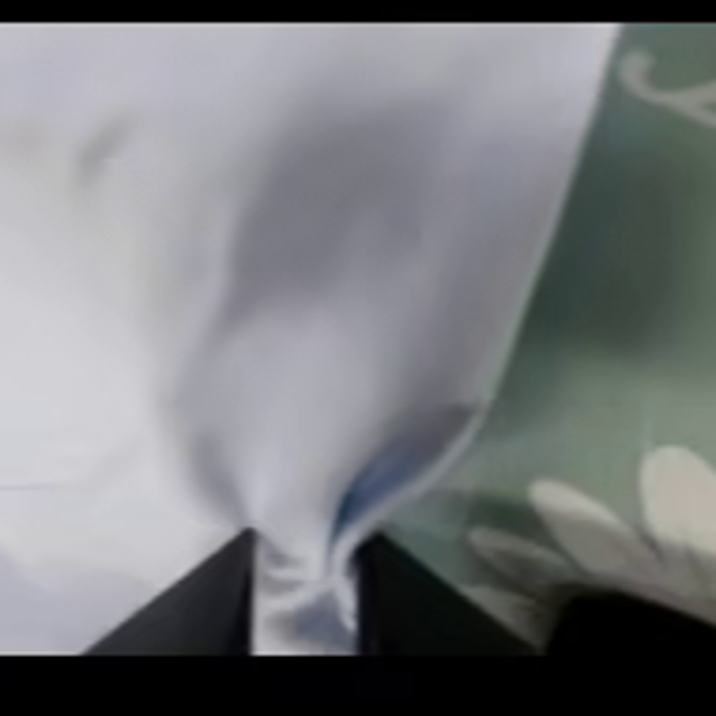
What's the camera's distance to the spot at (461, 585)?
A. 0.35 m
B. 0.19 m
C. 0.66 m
B. 0.19 m
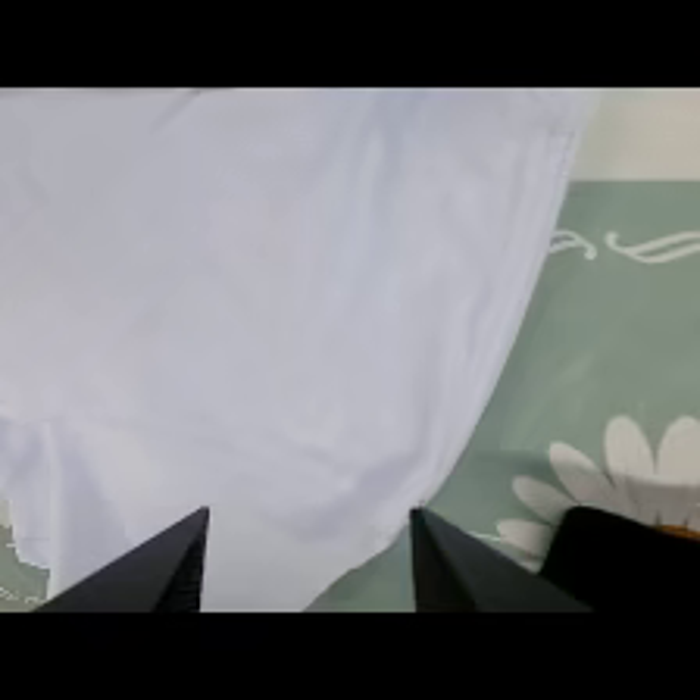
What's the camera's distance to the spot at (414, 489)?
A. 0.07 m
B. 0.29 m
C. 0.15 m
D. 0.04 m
B. 0.29 m
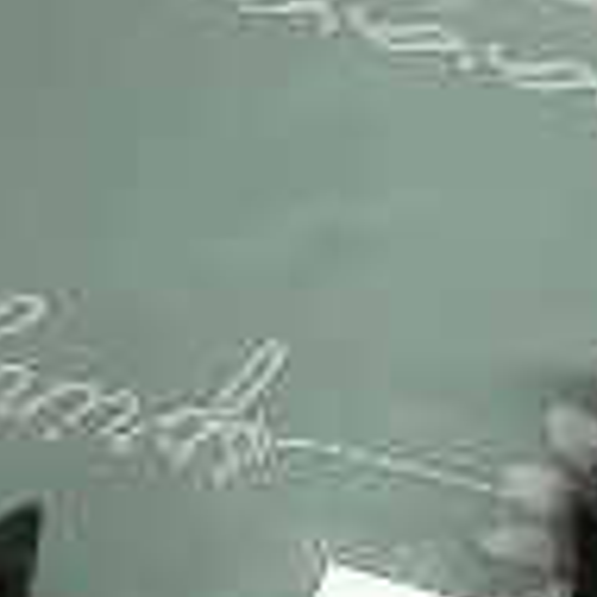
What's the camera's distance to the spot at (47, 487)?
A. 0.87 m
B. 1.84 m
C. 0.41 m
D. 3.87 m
C. 0.41 m
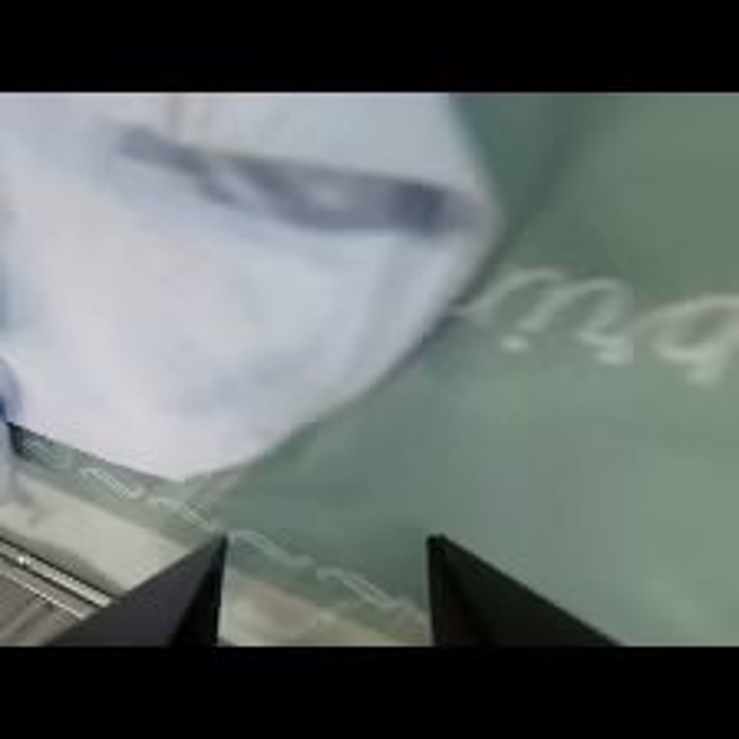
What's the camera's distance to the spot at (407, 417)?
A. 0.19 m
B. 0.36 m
A. 0.19 m
